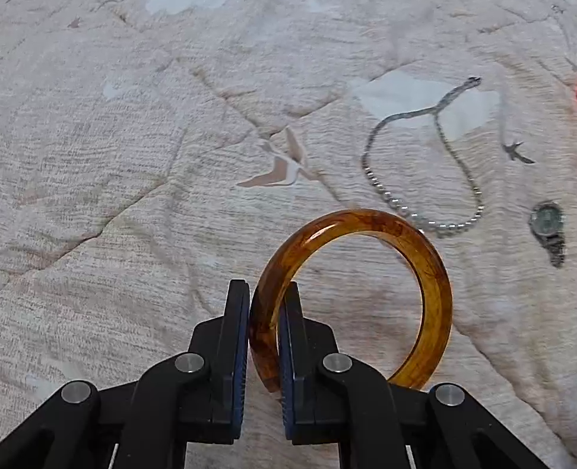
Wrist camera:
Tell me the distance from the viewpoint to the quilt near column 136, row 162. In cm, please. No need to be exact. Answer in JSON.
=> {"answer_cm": 19}
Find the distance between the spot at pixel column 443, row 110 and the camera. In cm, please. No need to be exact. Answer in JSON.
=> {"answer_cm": 23}
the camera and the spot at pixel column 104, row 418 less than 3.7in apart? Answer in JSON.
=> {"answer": true}
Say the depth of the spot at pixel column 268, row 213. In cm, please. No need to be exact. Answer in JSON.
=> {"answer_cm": 18}
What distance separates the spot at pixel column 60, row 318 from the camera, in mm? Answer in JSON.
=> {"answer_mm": 155}
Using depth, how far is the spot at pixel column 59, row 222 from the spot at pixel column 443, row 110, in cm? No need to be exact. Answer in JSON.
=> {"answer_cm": 26}
